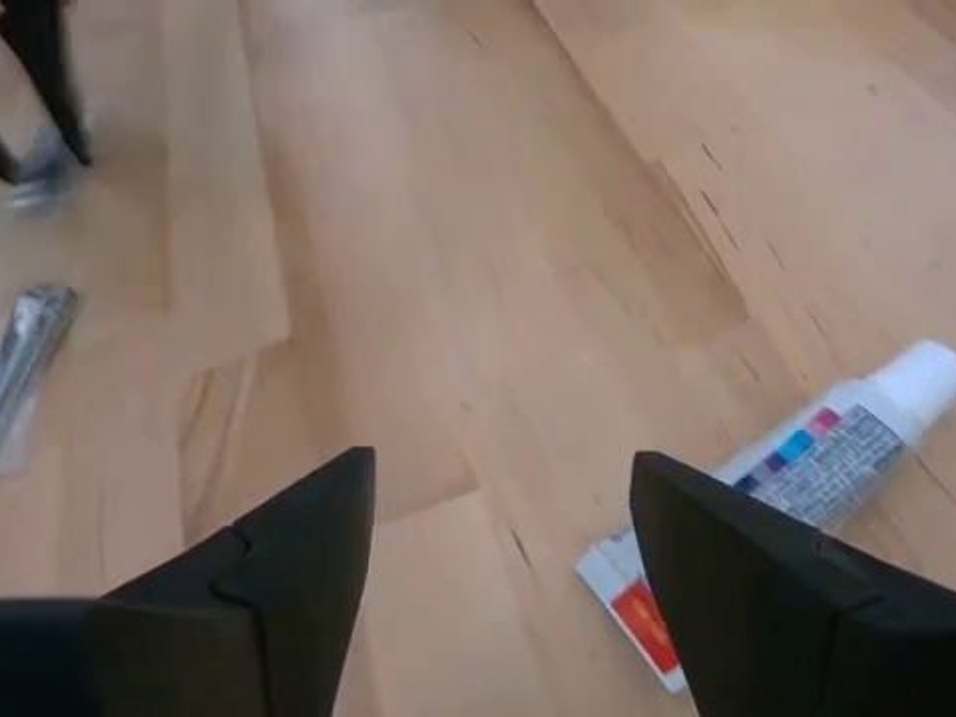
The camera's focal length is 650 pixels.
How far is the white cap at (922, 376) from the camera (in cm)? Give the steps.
Real span ≈ 1.7 cm
Edge pixels: (901, 355), (952, 405)
Span in pixels = sqrt((952 - 901)^2 + (405 - 355)^2) = 71 px
Distance = focal length * real span / span in pixels = 650 * 1.7 / 71 = 15.6 cm
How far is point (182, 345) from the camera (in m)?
0.240
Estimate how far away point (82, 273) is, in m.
0.275
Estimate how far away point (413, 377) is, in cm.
20.8
